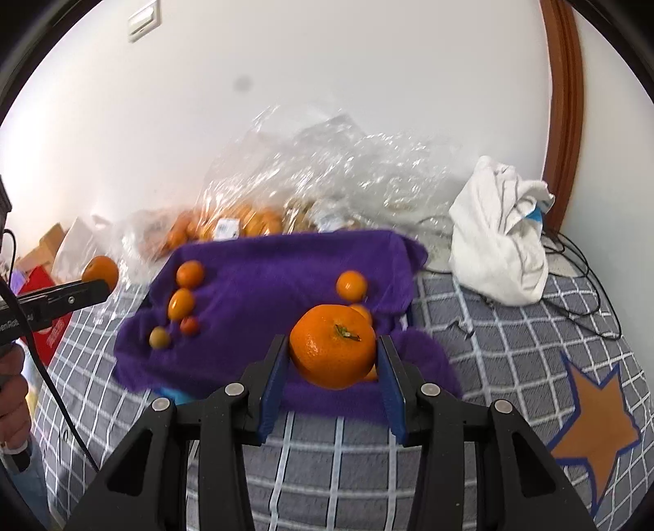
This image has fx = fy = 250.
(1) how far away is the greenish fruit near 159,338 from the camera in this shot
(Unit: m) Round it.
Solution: 0.23
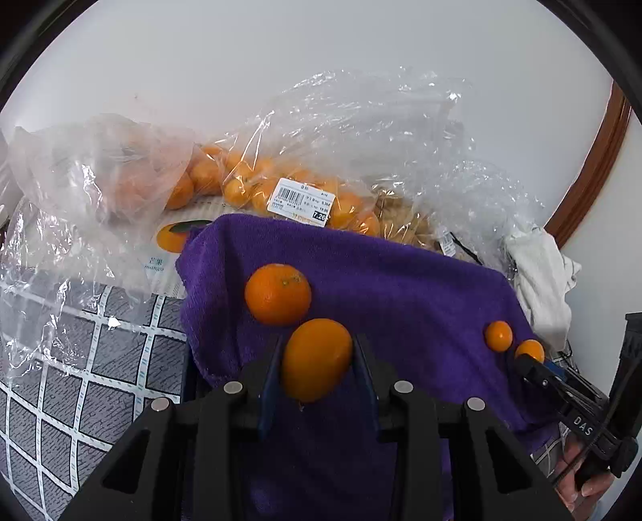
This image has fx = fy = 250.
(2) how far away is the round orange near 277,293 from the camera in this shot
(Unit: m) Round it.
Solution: 0.14
